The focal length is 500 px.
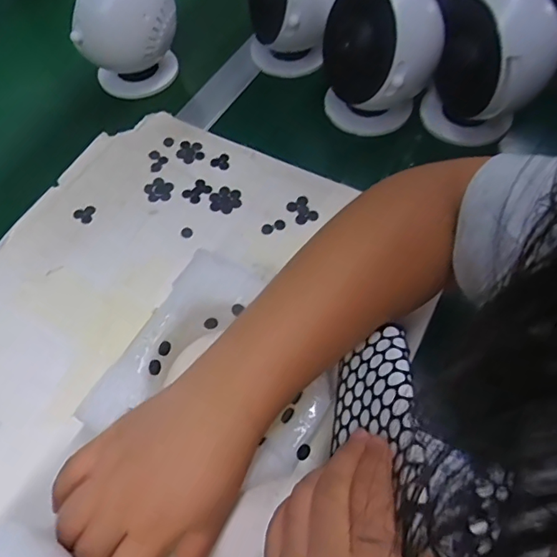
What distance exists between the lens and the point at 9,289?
1.304 ft

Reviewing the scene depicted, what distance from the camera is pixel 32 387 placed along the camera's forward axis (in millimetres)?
361

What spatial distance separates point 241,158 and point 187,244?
108 mm

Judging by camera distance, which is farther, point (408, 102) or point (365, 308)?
point (408, 102)

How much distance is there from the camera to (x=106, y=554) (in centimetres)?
24.5

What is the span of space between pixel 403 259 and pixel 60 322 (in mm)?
260

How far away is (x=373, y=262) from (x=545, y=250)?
0.364 feet

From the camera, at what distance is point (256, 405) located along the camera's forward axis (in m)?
0.283

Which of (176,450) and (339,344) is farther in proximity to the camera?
(339,344)

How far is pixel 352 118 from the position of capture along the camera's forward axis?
48.2cm

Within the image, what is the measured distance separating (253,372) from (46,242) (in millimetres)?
244

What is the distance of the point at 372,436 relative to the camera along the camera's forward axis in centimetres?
26.1

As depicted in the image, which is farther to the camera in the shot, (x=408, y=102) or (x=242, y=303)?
(x=408, y=102)

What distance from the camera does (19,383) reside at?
36.3cm

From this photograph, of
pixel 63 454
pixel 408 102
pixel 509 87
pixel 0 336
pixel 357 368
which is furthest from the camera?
pixel 408 102

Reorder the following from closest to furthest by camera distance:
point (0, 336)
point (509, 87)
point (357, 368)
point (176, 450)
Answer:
1. point (176, 450)
2. point (357, 368)
3. point (0, 336)
4. point (509, 87)

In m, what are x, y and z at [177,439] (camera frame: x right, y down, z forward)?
(-0.054, 0.086, 0.266)

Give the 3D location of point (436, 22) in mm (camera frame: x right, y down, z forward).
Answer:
(133, -215, 418)

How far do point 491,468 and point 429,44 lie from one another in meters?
0.340

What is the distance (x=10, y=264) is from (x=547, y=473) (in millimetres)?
451

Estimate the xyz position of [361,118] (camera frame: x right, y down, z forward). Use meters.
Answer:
(0.080, -0.155, 0.480)

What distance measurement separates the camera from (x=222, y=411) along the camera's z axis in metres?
0.277

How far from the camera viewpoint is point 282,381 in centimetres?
29.5
